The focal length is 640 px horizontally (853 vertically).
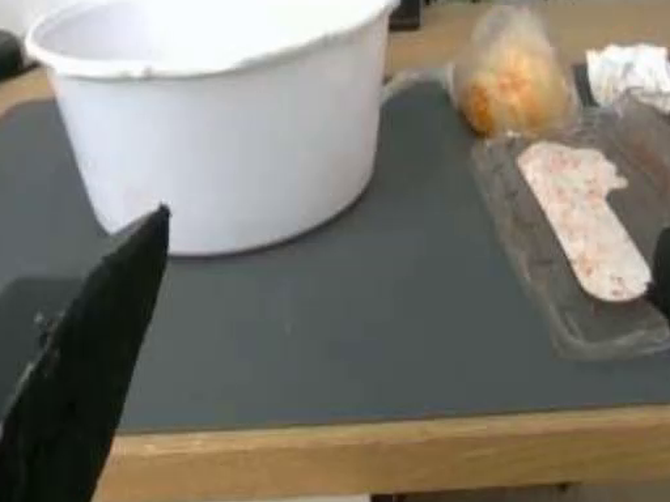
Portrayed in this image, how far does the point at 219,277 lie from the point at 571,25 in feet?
1.75

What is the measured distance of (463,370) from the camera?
268mm

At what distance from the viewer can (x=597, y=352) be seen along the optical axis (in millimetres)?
266

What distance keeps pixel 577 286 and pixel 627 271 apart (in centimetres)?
2.4

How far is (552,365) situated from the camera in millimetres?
266

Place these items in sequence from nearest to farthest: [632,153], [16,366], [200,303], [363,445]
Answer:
1. [16,366]
2. [363,445]
3. [200,303]
4. [632,153]

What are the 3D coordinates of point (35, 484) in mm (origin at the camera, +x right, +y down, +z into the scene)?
(-39, 23, 84)

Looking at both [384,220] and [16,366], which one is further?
[384,220]

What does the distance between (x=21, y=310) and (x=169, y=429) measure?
6.62 inches

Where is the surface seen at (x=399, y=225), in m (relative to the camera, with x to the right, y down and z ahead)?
(0.039, -0.011, 0.372)

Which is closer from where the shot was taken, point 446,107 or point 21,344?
point 21,344

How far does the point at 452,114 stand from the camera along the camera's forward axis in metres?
0.50

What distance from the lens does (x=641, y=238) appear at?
330mm

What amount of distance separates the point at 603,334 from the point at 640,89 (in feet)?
0.78

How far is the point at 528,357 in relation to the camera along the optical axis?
0.27 meters

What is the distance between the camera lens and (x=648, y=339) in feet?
0.89

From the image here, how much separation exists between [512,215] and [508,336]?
9.5 cm

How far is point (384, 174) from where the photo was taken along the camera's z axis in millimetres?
424

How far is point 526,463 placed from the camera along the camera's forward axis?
242 mm

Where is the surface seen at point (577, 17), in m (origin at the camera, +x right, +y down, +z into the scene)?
(0.287, -0.206, 0.733)

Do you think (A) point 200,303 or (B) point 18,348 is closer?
(B) point 18,348

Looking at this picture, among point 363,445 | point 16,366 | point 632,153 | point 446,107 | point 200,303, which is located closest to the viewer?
point 16,366

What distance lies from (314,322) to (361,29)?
0.399 feet
